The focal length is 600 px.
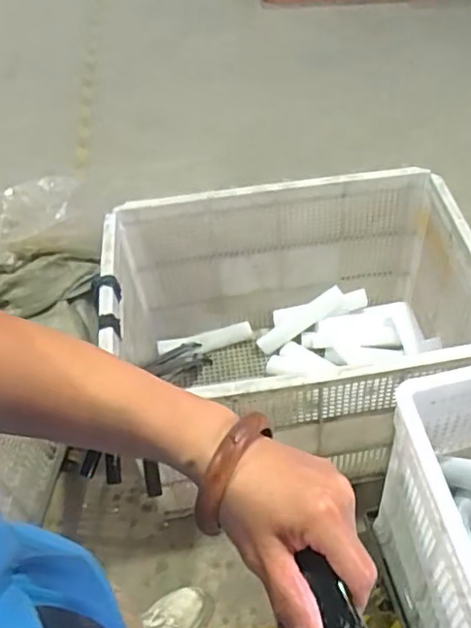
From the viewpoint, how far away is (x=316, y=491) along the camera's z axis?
0.33 meters

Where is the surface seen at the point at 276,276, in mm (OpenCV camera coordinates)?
(118, -107, 1692)

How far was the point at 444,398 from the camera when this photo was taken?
0.96 metres

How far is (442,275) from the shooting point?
1.46m

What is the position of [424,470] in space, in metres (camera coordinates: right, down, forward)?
(0.286, 0.236, 0.881)

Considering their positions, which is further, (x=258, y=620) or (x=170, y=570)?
(x=170, y=570)

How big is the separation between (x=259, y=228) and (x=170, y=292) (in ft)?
1.11

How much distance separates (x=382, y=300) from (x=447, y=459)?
0.80 m

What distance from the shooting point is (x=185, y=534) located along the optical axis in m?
1.41

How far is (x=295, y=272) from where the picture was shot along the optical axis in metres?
1.68

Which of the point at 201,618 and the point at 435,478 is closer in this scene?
the point at 435,478

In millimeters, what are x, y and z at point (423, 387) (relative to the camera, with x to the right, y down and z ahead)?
(297, 116, 921)

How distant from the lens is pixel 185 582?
1404 mm

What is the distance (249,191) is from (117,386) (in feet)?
3.83

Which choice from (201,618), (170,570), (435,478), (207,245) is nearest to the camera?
(435,478)

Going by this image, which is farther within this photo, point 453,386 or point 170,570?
point 170,570

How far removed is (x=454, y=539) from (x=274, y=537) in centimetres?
59.3

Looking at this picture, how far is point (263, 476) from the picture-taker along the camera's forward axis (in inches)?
13.38

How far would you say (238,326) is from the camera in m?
1.80

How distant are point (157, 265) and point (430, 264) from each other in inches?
28.92

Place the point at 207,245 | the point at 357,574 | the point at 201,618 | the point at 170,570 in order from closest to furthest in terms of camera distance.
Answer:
the point at 357,574
the point at 201,618
the point at 170,570
the point at 207,245

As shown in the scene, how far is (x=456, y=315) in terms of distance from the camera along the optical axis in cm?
142.1

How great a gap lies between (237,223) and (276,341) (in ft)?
1.30
